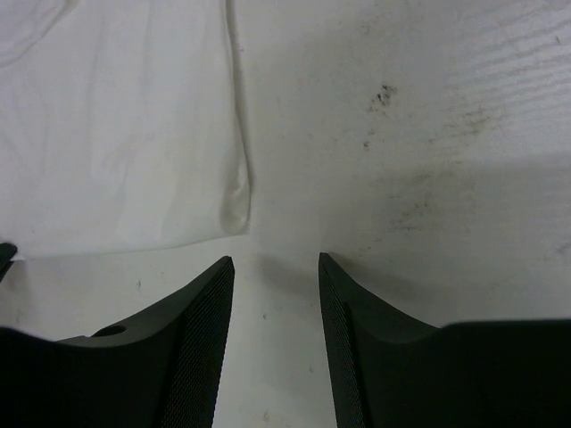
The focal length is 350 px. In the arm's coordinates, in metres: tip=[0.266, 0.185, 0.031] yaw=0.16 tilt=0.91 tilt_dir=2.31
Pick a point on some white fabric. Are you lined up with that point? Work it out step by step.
White fabric: pixel (121, 151)
Going straight down, the gripper lands at: (293, 255)
Error right in the picture ≈ -0.126 m
Error up in the picture ≈ 0.051 m
Picture right, in the arm's axes = (cos(yaw), sin(yaw)) = (cos(0.16), sin(0.16)) = (0.987, 0.159)
Picture up, in the arm's axes = (-sin(yaw), cos(yaw)) = (-0.159, 0.987)
Move = error right × picture right + error up × picture up = -0.126 × (0.987, 0.159) + 0.051 × (-0.159, 0.987) = (-0.132, 0.030) m
New position = tip + move = (0.266, 0.185) + (-0.132, 0.030) = (0.134, 0.215) m
Distance to move = √((-0.132)² + 0.030²) = 0.135 m
Lined up (within 0.02 m)? 0.135 ≥ 0.02, so no
